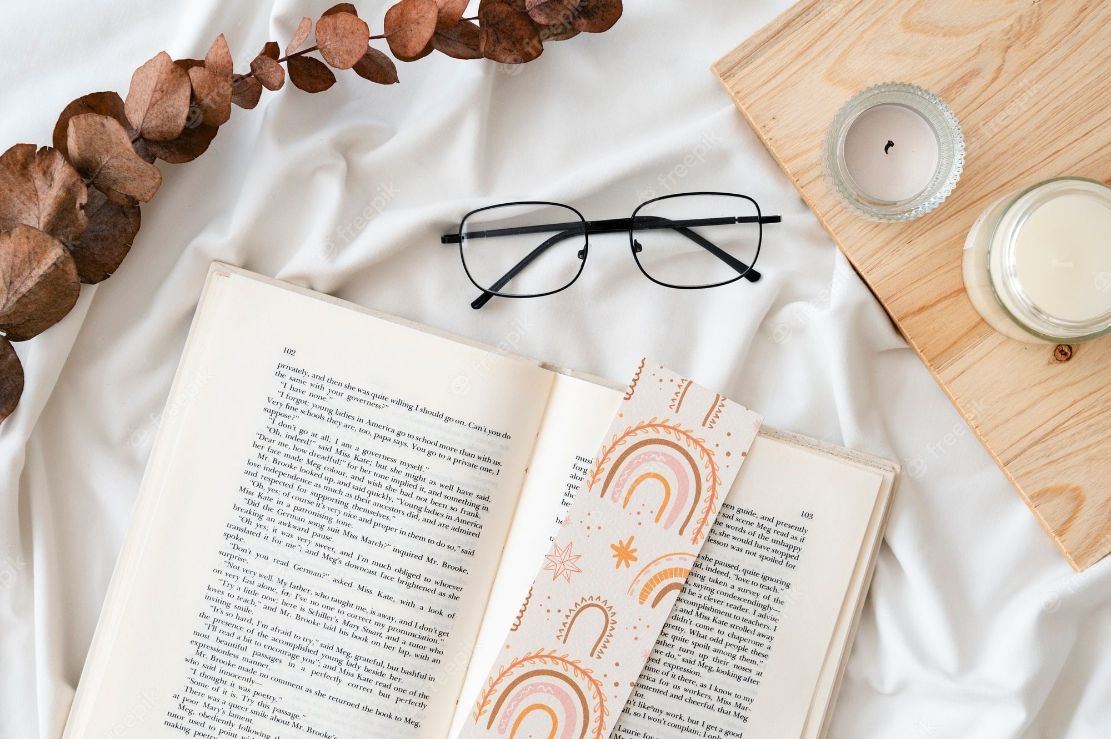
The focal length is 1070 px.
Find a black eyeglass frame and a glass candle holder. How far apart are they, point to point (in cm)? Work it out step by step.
Black eyeglass frame: pixel (610, 227), depth ≈ 44.3 cm
Glass candle holder: pixel (893, 152), depth ≈ 41.4 cm
Difference in the image plane ≈ 11.2 cm
Depth difference = 44.3 − 41.4 = 2.9 cm
Straight-line distance = √(difference in the image plane² + depth difference²) = √(11.2² + 2.9²) = 11.6 cm
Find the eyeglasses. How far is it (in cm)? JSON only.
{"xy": [653, 242], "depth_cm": 44.4}
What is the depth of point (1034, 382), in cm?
41.8
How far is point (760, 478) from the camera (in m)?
0.42
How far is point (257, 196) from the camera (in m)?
0.43
